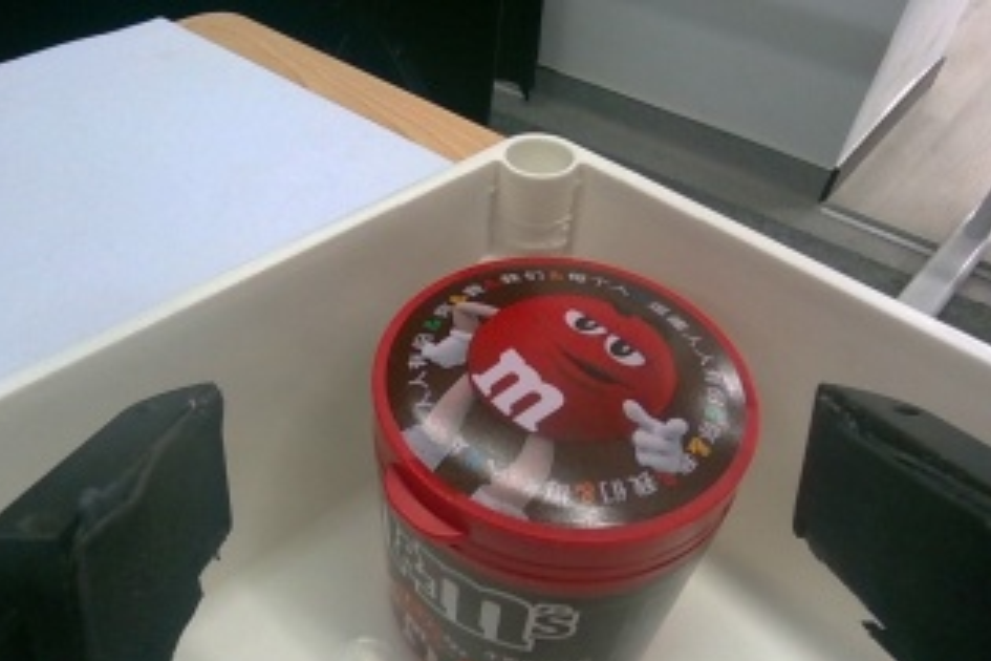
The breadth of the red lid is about 60 millimetres.
